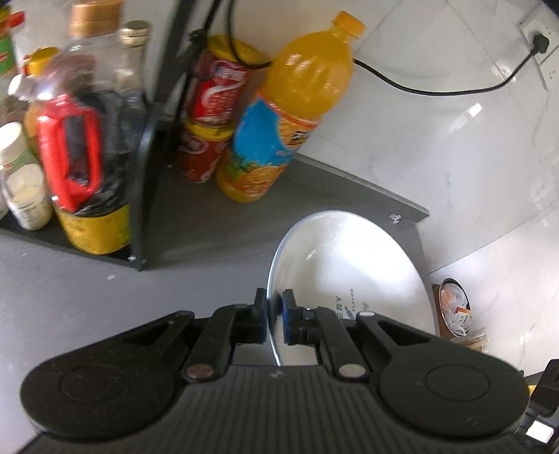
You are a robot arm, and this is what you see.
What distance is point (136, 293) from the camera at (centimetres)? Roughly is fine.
26

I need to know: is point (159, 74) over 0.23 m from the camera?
No

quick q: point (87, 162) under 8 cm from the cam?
No

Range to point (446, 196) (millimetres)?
526

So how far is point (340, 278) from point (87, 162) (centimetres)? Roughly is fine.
21

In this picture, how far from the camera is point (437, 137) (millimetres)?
375

